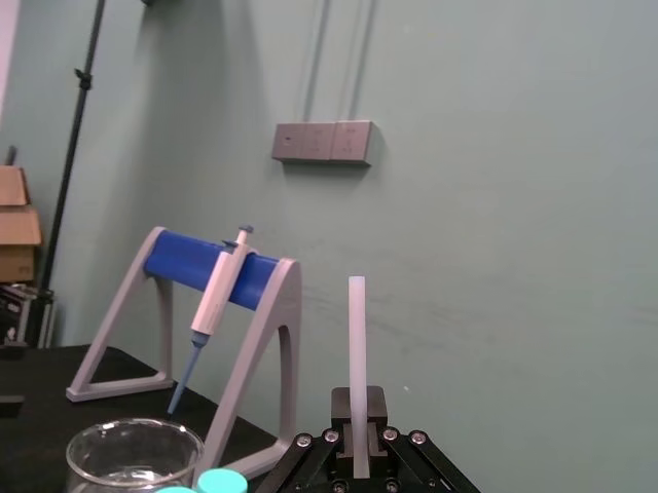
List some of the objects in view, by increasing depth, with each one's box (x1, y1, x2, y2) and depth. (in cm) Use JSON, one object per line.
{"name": "clear glass beaker", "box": [66, 418, 204, 493], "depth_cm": 32.9}
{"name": "blue and white pipette stand", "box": [66, 227, 301, 479], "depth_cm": 47.9}
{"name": "wall socket panel", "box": [271, 120, 375, 165], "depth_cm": 86.3}
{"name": "cardboard box", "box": [0, 165, 41, 282], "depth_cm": 154.9}

